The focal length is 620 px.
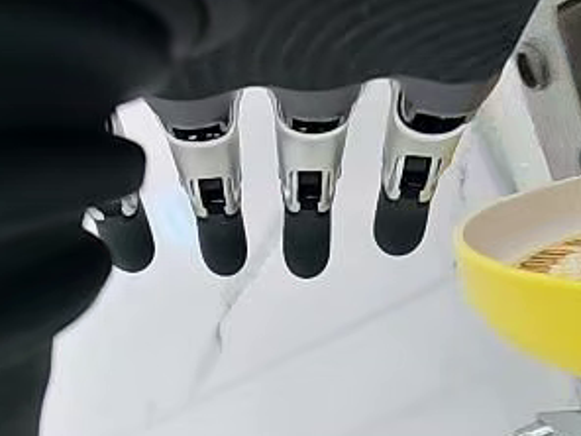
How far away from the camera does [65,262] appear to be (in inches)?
2.41

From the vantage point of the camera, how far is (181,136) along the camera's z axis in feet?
0.503

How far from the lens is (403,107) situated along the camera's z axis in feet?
0.482

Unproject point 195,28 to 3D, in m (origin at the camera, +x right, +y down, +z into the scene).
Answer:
(-0.010, -0.020, 0.072)

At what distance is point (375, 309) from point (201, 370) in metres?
0.164

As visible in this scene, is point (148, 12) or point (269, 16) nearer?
point (148, 12)

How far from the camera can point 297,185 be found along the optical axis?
0.187 metres

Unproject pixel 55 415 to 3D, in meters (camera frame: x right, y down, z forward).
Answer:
(-0.213, 0.178, 0.539)

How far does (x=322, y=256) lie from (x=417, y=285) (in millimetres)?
335

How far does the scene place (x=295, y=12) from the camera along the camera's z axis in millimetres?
84

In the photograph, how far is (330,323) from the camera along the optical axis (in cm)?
53.2

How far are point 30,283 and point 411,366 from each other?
0.514 m

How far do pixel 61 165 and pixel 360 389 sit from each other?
51.7 cm

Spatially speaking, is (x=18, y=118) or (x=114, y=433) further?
(x=114, y=433)

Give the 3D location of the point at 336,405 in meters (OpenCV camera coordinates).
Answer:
(0.042, 0.170, 0.546)

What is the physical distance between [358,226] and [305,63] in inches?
16.76

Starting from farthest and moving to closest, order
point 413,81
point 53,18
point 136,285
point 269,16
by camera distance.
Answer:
point 136,285, point 413,81, point 269,16, point 53,18

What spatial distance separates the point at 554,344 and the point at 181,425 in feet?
1.435

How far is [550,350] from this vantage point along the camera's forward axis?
181 millimetres

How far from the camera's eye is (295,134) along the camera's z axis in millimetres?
170

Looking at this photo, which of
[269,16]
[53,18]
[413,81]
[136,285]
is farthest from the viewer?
[136,285]

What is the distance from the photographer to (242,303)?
0.531 metres

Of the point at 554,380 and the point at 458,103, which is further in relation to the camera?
the point at 554,380
